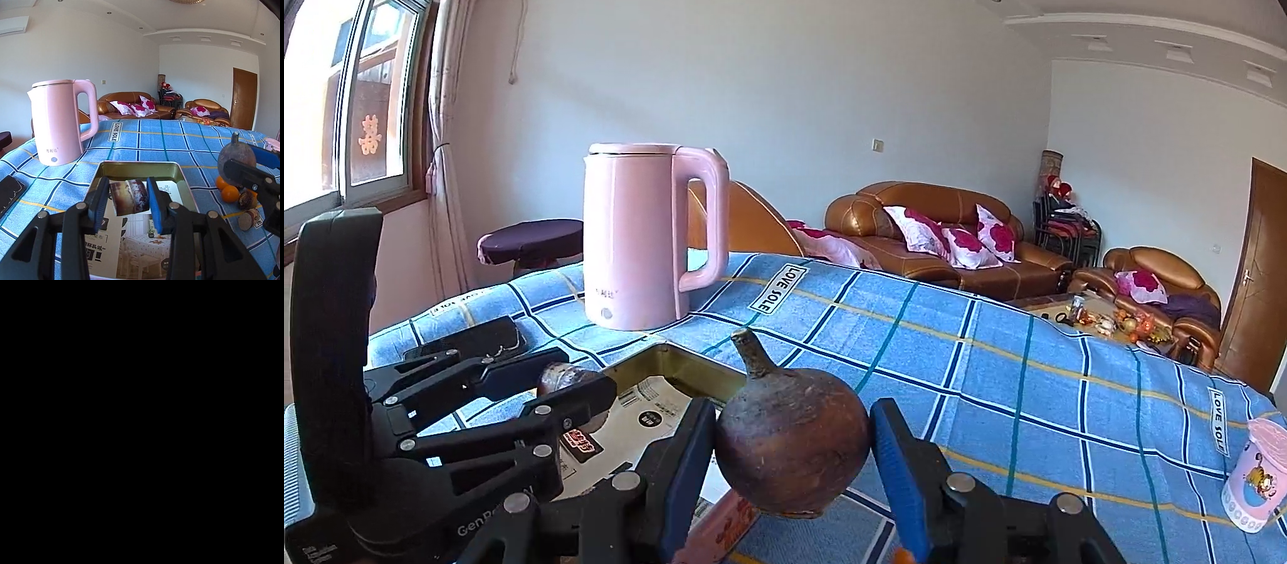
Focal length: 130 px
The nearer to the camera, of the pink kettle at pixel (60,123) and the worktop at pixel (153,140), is the pink kettle.
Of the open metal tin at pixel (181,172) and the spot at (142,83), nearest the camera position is the open metal tin at pixel (181,172).
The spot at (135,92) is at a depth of 3.150 metres.
